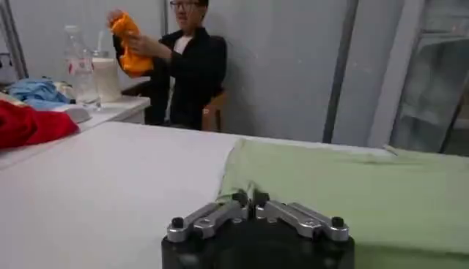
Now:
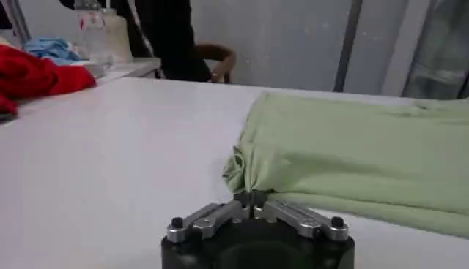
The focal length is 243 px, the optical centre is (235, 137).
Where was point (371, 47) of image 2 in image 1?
[359, 85]
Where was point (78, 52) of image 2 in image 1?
[65, 93]
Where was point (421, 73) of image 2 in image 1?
[409, 113]
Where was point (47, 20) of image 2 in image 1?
[45, 53]
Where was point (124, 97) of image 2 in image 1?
[104, 147]
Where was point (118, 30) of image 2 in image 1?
[108, 71]
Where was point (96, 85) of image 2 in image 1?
[78, 131]
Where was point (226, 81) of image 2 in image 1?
[216, 119]
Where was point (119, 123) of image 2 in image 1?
[93, 183]
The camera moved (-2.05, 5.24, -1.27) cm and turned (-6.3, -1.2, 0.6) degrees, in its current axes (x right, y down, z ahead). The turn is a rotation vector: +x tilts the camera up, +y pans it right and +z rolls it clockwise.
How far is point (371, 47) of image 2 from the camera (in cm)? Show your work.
Same point in image 1: (359, 85)
Lens distortion: small
With the camera's turn undone = (359, 85) rotated by (6.3, 1.2, -0.6) degrees = (369, 54)
Parallax in y = 54 - 47 = 7 px, too small to triangulate
Depth ~ 162.1 cm
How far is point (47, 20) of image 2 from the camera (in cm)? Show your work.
Same point in image 1: (45, 53)
Lens distortion: small
With the camera's turn undone = (45, 53) rotated by (6.3, 1.2, -0.6) degrees = (44, 26)
Parallax in y = 26 - 20 = 6 px, too small to triangulate
Depth ~ 192.2 cm
